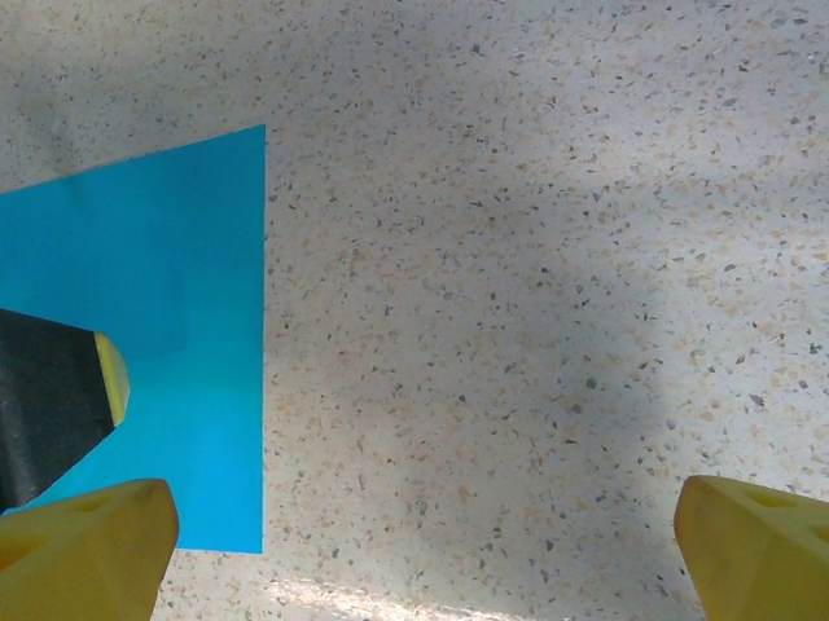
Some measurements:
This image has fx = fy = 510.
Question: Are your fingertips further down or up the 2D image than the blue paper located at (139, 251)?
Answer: The fingertips are further down in the 2D image.

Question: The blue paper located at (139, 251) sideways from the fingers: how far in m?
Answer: To line the gripper up with the blue paper, it needs to move 0.145 meters to the left.

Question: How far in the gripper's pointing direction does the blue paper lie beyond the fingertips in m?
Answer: The forward offset of the blue paper from the gripper's fingertips along the gripper's pointing direction is 0.179 meters.

